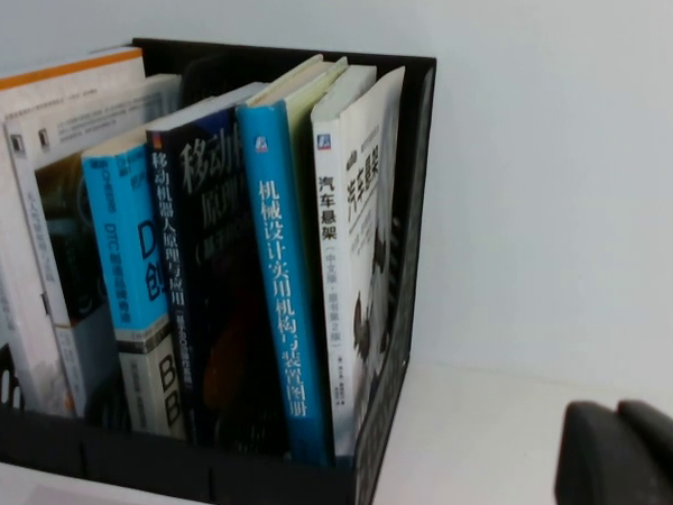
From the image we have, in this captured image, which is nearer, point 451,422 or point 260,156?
point 260,156

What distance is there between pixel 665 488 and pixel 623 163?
475 millimetres

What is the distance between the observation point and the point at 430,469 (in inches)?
19.70

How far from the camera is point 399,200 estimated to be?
1.625ft

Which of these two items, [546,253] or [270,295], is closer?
[270,295]

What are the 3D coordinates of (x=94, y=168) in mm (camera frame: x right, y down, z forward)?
(-131, -45, 373)

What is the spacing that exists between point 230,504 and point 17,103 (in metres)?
0.27

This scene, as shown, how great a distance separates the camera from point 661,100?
491 millimetres

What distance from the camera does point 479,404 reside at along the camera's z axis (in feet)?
1.87

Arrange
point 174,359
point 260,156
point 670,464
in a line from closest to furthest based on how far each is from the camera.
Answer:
point 670,464
point 260,156
point 174,359

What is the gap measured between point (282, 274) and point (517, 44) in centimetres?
27.7

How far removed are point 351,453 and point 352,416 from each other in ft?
0.07

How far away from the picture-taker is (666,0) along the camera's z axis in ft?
1.52

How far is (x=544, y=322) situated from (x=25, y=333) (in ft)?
1.34

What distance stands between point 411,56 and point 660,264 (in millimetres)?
256

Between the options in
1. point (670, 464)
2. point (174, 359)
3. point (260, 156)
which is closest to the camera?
point (670, 464)

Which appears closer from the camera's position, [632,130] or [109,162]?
[109,162]

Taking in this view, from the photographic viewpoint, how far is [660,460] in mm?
92

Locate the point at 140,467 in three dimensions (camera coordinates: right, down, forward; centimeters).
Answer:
(-11.4, 12.5, 39.7)

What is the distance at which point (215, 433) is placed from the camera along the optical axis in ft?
1.56

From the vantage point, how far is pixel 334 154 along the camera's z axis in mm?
306

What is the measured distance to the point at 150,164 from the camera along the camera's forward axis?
39.3cm

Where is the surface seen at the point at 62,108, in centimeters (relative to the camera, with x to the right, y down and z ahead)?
(-17.3, -9.1, 43.6)
